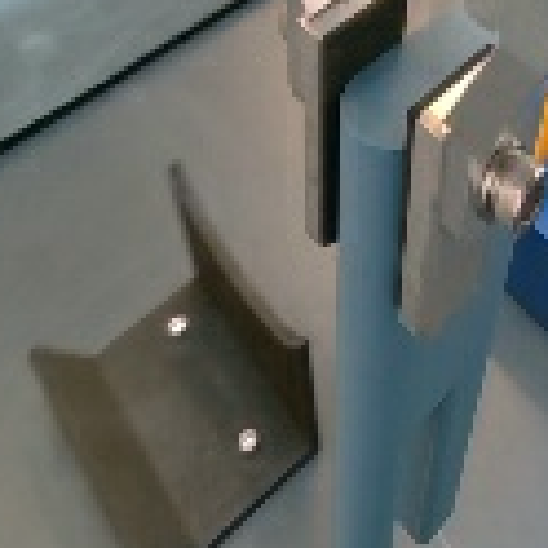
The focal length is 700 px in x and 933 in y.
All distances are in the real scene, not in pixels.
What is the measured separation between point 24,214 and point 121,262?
0.082m

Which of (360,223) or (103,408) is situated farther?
(103,408)

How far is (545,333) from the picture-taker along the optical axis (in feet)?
1.287

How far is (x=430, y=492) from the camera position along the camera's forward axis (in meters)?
0.230

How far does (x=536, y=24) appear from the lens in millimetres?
95

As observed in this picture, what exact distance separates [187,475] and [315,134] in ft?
0.845

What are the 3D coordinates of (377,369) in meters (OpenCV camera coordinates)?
(0.025, 0.017, 0.163)

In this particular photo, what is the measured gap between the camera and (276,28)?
1.852ft

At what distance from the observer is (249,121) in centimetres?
51.3

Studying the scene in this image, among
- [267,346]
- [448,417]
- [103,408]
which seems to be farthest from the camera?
[103,408]

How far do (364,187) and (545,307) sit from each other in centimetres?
29.1

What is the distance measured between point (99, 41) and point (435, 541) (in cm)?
37.2

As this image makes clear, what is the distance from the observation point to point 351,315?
0.152m

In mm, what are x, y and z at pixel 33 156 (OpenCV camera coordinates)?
(-169, -61, 521)

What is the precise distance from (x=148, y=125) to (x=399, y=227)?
0.413 meters

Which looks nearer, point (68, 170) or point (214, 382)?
point (214, 382)

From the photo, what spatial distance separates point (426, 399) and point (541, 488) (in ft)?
0.646

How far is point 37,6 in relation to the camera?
0.532 metres

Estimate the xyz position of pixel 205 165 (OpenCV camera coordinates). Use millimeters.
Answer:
(-46, -55, 496)

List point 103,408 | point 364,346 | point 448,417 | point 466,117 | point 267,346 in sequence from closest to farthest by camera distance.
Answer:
1. point 466,117
2. point 364,346
3. point 448,417
4. point 267,346
5. point 103,408

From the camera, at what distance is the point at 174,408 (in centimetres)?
38.9

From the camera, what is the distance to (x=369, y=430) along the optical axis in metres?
0.175

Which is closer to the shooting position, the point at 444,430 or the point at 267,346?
the point at 444,430
